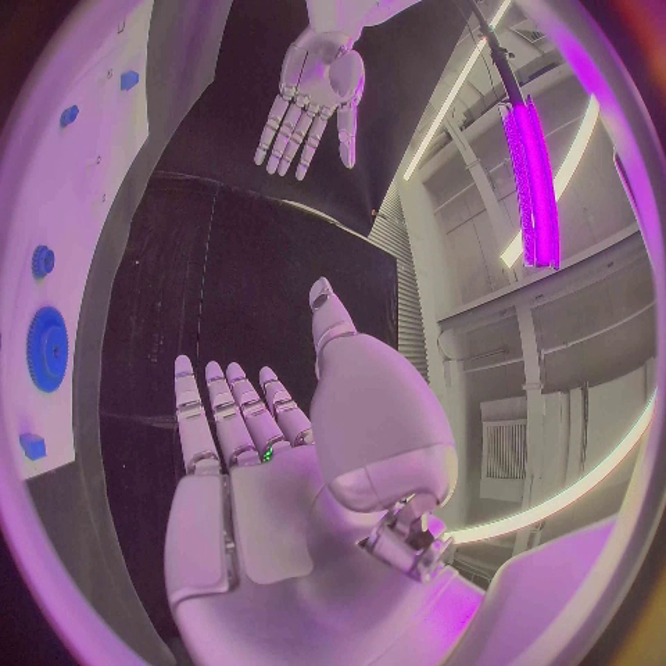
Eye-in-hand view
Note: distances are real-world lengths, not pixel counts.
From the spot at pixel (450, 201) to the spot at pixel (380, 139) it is 205.8 centimeters.
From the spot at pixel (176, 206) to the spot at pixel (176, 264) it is 22.0 centimeters.
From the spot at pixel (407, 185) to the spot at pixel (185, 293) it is 237.9 centimeters.
